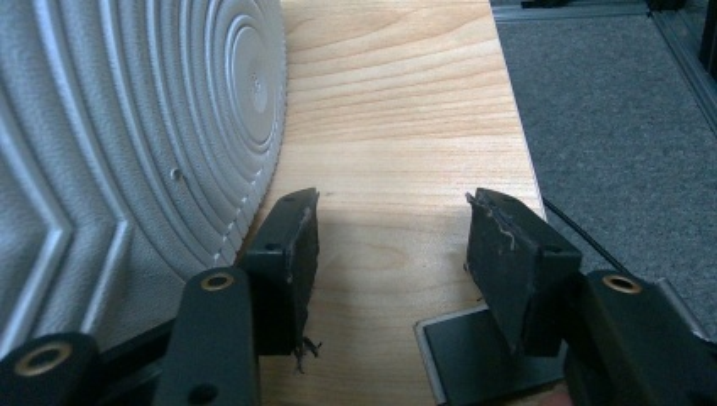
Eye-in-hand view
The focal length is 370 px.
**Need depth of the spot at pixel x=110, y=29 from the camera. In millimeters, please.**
It's 63 mm away.

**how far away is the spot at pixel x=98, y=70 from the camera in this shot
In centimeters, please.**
That's 6.1 cm.

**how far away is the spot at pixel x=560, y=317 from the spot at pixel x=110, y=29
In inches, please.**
Close to 3.8 in.

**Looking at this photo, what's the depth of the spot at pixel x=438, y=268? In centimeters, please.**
11.2 cm.

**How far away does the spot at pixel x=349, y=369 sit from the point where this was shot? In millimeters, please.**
Estimated at 99 mm.

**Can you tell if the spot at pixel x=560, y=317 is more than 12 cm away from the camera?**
No

